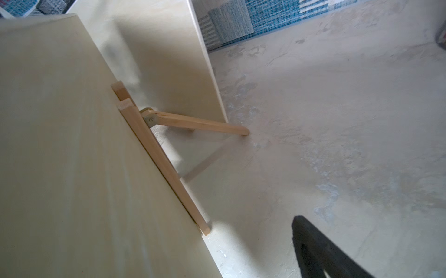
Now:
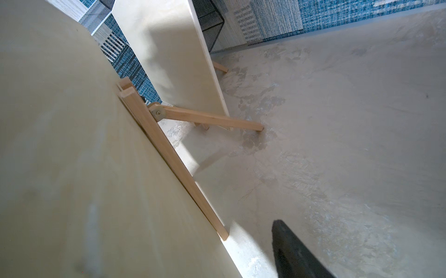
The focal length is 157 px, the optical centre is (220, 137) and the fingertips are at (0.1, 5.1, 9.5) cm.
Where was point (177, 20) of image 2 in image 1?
[171, 18]
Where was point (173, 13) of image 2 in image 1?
[166, 11]
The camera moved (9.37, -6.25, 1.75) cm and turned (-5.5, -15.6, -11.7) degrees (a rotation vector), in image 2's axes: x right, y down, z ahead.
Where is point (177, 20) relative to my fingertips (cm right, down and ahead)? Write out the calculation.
In image 1: (171, 18)
Lens distortion: small
With the camera's turn undone = (171, 18) rotated by (5.5, 15.6, 11.7) degrees = (241, -8)
Disparity in x = 241 - 177 = 64 px
Pixels from centre = 241 - 220 = 21 px
Depth = (focal length * move right - pixels from centre * move ahead) / disparity = (157 * 9.37 - 21 * 1.75) / 64 = (1471.09 - 36.75) / 64 = 1434.34 / 64 = 22.4 cm
Right of the camera ≈ -6.1 cm
Down from the camera ≈ -15.8 cm
Offset = (right, down, depth) - fingertips = (-6.1, -15.8, 22.4) - (0.1, 5.1, 9.5) = (-6.2, -20.9, 12.9) cm
Between the fingers? no
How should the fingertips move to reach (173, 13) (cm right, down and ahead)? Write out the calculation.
In image 1: (166, 11)
Lens distortion: small
With the camera's turn undone = (166, 11) rotated by (5.5, 15.6, 11.7) degrees = (237, -15)
Disparity in x = 237 - 173 = 64 px
Pixels from centre = 237 - 220 = 17 px
Depth = (focal length * move right - pixels from centre * move ahead) / disparity = (157 * 9.37 - 17 * 1.75) / 64 = (1471.09 - 29.75) / 64 = 1441.34 / 64 = 22.5 cm
Right of the camera ≈ -6.8 cm
Down from the camera ≈ -16.8 cm
Offset = (right, down, depth) - fingertips = (-6.8, -16.8, 22.5) - (0.1, 5.1, 9.5) = (-6.9, -21.9, 13.0) cm
Between the fingers? no
